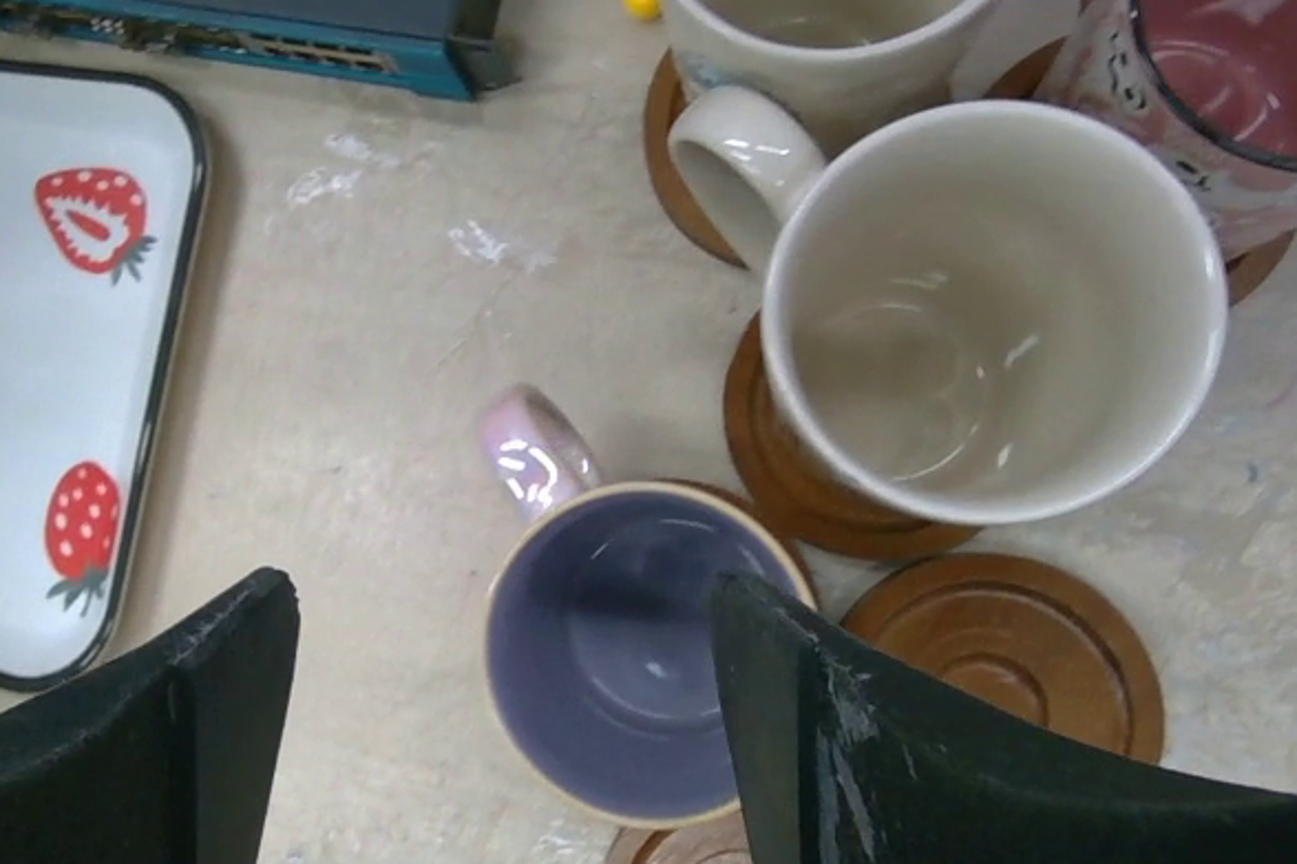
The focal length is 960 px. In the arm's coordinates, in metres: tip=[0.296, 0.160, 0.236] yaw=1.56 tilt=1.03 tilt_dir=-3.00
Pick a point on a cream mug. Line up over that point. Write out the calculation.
Cream mug: at (986, 261)
Going straight down, the gripper lands at: (655, 592)
Offset right in the image ≈ 0.104 m
Offset up in the image ≈ 0.093 m
Image right, in the arm's axes = (cos(yaw), sin(yaw)) = (cos(1.56), sin(1.56)) = (0.011, 1.000)
Image up, in the arm's axes = (-sin(yaw), cos(yaw)) = (-1.000, 0.011)
Move = offset right · image right + offset up · image up = 0.104 · (0.011, 1.000) + 0.093 · (-1.000, 0.011) = (-0.092, 0.105) m
Goal = tip + move = (0.296, 0.160) + (-0.092, 0.105) = (0.204, 0.265) m
Length of the move = √((-0.092)² + 0.105²) = 0.140 m
Lined up to begin with (within 0.02 m)? 0.140 ≥ 0.02, so no
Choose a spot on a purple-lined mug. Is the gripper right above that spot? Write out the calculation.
Purple-lined mug: at (595, 657)
Going straight down, the gripper lands at: (655, 592)
Offset right in the image ≈ -0.022 m
Offset up in the image ≈ -0.022 m
Image right, in the arm's axes = (cos(yaw), sin(yaw)) = (cos(1.56), sin(1.56)) = (0.011, 1.000)
Image up, in the arm's axes = (-sin(yaw), cos(yaw)) = (-1.000, 0.011)
Move = offset right · image right + offset up · image up = -0.022 · (0.011, 1.000) + (-0.022) · (-1.000, 0.011) = (0.022, -0.022) m
Goal = tip + move = (0.296, 0.160) + (0.022, -0.022) = (0.318, 0.138) m
Length of the move = √(0.022² + (-0.022)²) = 0.031 m
Lined up (within 0.02 m)? 0.031 ≥ 0.02, so no
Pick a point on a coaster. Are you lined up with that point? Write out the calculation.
Coaster: at (999, 624)
Going straight down, the gripper lands at: (655, 592)
Offset right in the image ≈ 0.116 m
Offset up in the image ≈ -0.012 m
Image right, in the arm's axes = (cos(yaw), sin(yaw)) = (cos(1.56), sin(1.56)) = (0.011, 1.000)
Image up, in the arm's axes = (-sin(yaw), cos(yaw)) = (-1.000, 0.011)
Move = offset right · image right + offset up · image up = 0.116 · (0.011, 1.000) + (-0.012) · (-1.000, 0.011) = (0.013, 0.116) m
Goal = tip + move = (0.296, 0.160) + (0.013, 0.116) = (0.309, 0.276) m
Length of the move = √(0.013² + 0.116²) = 0.117 m
Lined up (within 0.02 m)? 0.117 ≥ 0.02, so no
